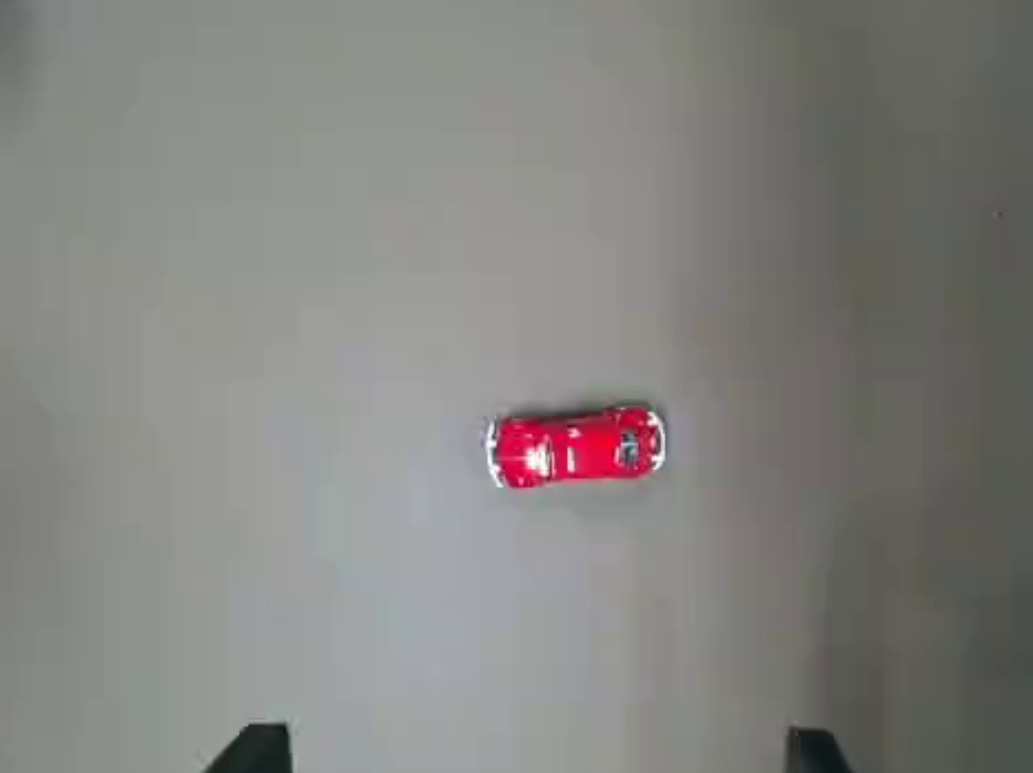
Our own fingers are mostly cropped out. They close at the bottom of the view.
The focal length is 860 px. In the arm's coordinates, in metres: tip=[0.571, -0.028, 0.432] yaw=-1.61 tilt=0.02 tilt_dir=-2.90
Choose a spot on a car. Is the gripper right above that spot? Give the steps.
Car: pixel (575, 450)
Going straight down, the gripper lands at: (583, 453)
Gap right in the picture ≈ -0.006 m
Gap up in the picture ≈ 0.001 m
Picture right, in the arm's axes = (cos(yaw), sin(yaw)) = (cos(-1.61), sin(-1.61)) = (-0.039, -0.999)
Picture up, in the arm's axes = (-sin(yaw), cos(yaw)) = (0.999, -0.039)
Move = gap right * picture right + gap up * picture up = -0.006 * (-0.039, -0.999) + 0.001 * (0.999, -0.039) = (0.001, 0.006) m
New position = tip + move = (0.571, -0.028) + (0.001, 0.006) = (0.572, -0.022) m
Length of the move = sqrt(0.001^2 + 0.006^2) = 0.006 m
Lined up (within 0.02 m)? 0.006 < 0.02, so yes
